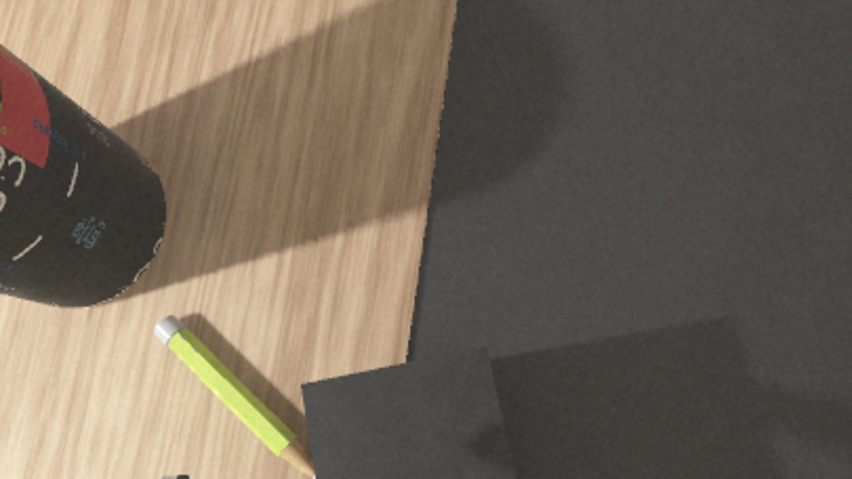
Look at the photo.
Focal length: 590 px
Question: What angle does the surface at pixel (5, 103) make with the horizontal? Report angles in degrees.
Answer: 90 deg.

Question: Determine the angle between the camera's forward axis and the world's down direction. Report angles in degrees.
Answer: 16 deg.

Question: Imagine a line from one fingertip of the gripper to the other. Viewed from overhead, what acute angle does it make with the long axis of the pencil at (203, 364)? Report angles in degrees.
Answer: 42 deg.

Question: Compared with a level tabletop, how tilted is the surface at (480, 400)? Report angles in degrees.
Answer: 0 deg.

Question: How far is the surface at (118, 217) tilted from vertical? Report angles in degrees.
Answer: 0 deg.

